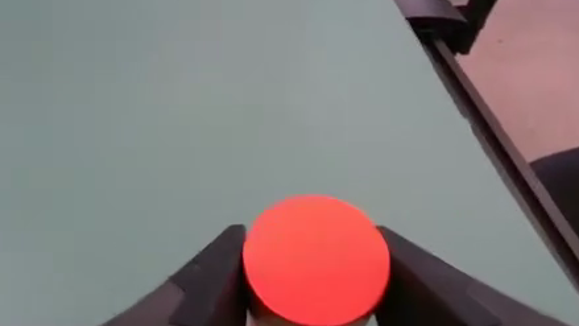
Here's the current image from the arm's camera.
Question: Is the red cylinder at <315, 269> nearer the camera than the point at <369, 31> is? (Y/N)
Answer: Y

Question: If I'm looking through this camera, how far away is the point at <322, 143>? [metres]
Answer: That's 0.178 m.

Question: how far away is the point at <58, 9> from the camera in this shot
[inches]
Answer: 8.6 in from the camera.

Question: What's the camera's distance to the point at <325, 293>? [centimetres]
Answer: I'd say 8.3 cm.

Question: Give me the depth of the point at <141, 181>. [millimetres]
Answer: Looks like 158 mm.

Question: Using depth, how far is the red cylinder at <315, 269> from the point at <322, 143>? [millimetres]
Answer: That's roughly 98 mm.

